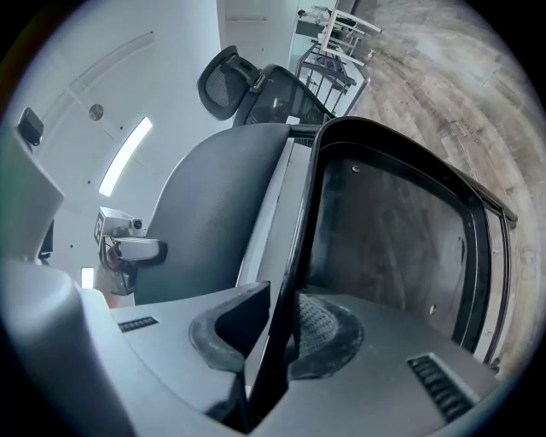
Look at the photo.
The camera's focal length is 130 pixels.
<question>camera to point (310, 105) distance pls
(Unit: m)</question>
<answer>0.498 m.</answer>
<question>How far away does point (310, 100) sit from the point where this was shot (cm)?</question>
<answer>Its depth is about 48.4 cm.</answer>
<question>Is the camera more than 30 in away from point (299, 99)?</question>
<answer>no</answer>
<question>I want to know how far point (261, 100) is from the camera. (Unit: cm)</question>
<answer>Looks like 36.6 cm.</answer>
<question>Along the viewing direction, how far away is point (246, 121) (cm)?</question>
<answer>Roughly 37.9 cm from the viewpoint.</answer>
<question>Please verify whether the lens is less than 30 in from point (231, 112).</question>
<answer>yes</answer>
